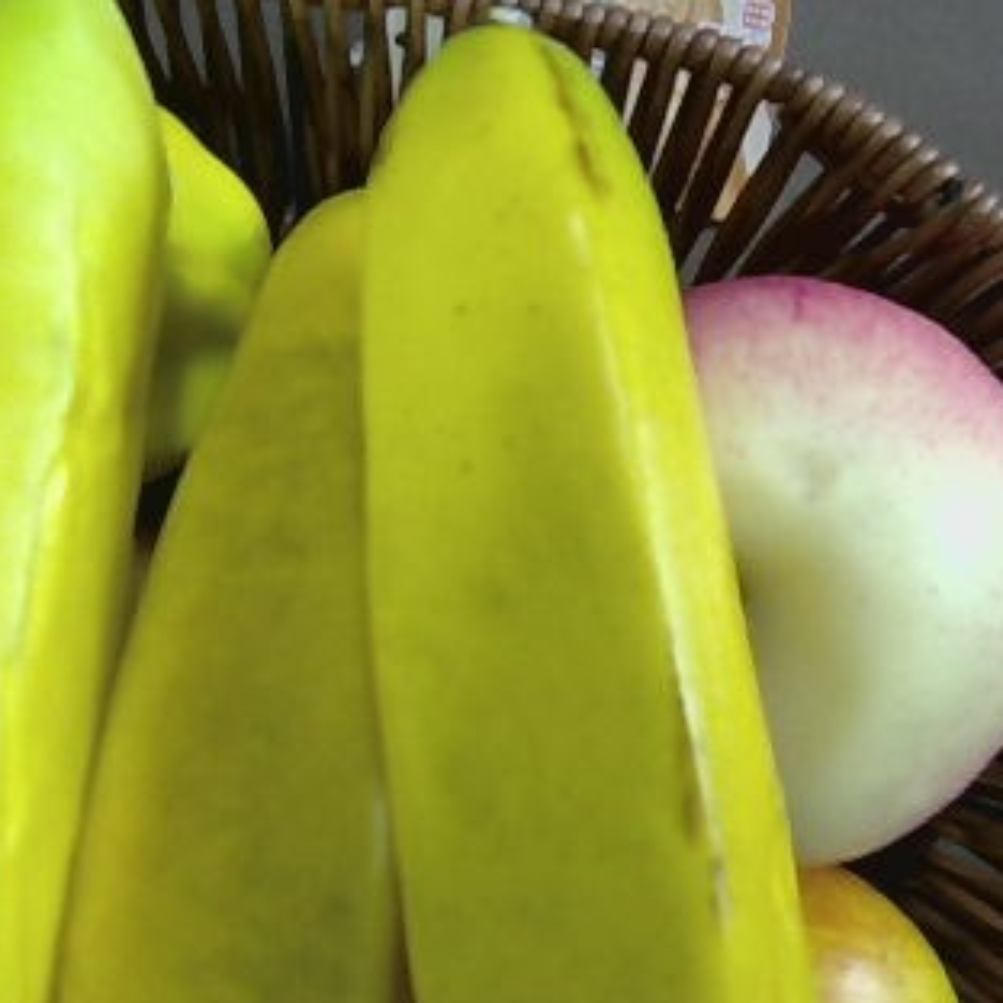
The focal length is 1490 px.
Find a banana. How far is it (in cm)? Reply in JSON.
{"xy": [589, 827], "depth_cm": 14.5}
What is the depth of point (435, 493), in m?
0.155
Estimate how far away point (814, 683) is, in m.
0.180
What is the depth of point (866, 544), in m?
0.179
